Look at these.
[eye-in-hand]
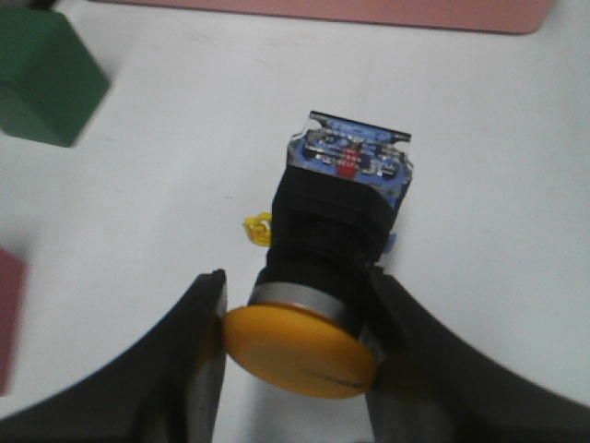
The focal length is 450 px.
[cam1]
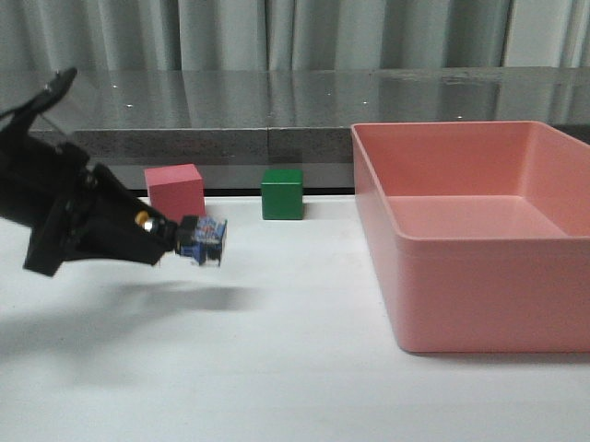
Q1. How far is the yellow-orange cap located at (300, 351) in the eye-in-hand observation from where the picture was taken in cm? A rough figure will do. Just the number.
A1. 10

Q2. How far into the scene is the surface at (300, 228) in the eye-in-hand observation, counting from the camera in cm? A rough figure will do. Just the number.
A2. 12

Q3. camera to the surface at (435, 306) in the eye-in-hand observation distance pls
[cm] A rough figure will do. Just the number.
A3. 18

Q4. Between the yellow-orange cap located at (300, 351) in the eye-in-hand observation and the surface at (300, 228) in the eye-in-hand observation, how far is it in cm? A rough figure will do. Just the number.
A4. 3

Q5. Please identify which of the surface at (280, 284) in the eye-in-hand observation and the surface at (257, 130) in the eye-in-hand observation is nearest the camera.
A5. surface at (280, 284) in the eye-in-hand observation

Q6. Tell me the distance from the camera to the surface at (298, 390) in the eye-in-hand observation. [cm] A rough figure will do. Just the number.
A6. 11

